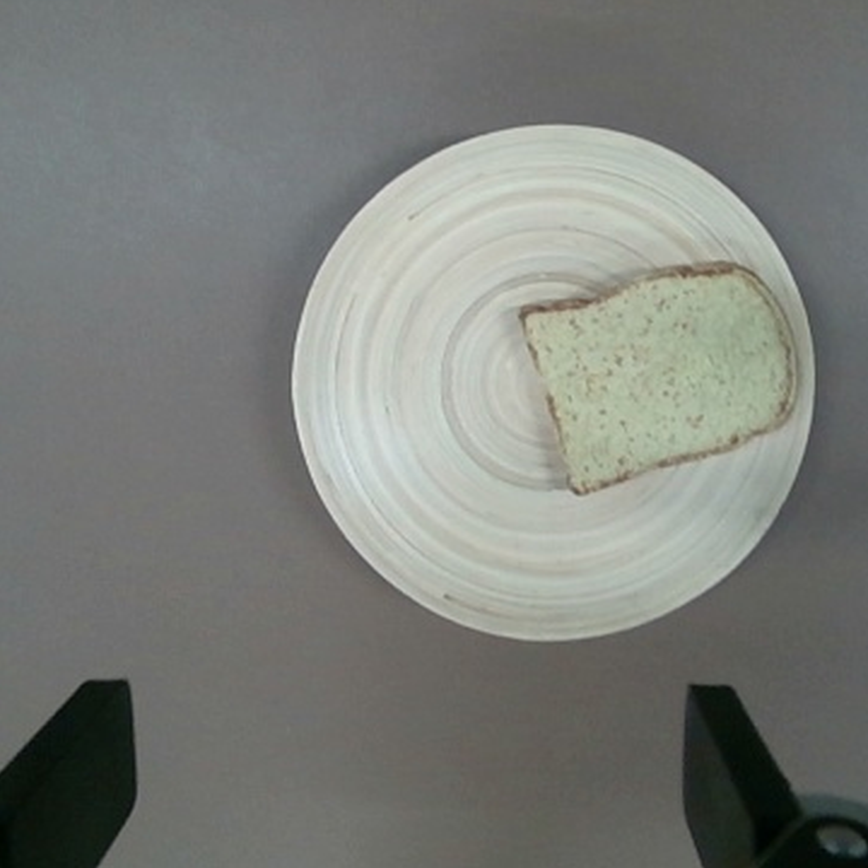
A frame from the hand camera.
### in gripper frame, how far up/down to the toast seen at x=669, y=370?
3.9 cm up

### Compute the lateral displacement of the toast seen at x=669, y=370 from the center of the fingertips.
12.5 cm to the right

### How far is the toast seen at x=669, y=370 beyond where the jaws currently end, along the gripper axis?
38.0 cm

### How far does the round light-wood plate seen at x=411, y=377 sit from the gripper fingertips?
41.0 cm

